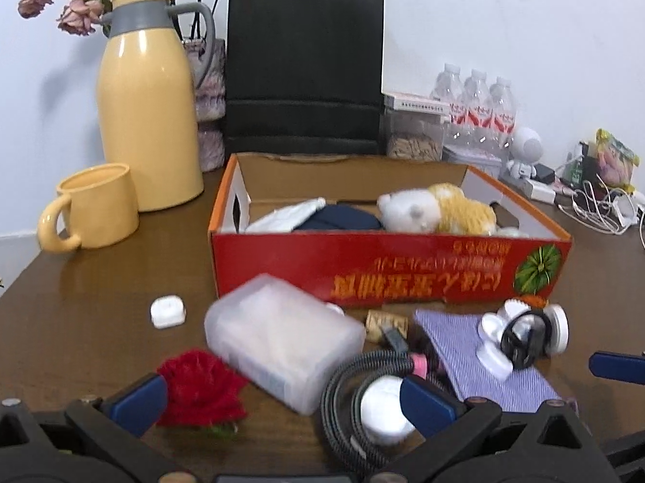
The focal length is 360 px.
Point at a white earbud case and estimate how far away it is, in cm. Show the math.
Position in the image: (168, 312)
Edge pixels: (149, 315), (185, 308)
Size in pixels = sqrt((185 - 149)^2 + (315 - 308)^2) = 37 px
Physical size: about 2.9 cm
Distance = focal length * physical size / size in pixels = 360 * 2.9 / 37 = 28.2 cm
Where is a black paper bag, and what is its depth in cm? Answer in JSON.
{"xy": [306, 75], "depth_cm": 49.3}
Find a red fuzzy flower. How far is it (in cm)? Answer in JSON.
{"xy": [202, 388], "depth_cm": 18.4}
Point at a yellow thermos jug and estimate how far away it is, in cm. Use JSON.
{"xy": [149, 114], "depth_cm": 38.1}
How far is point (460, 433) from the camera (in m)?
0.077
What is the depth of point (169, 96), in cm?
38.4
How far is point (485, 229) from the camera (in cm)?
32.7
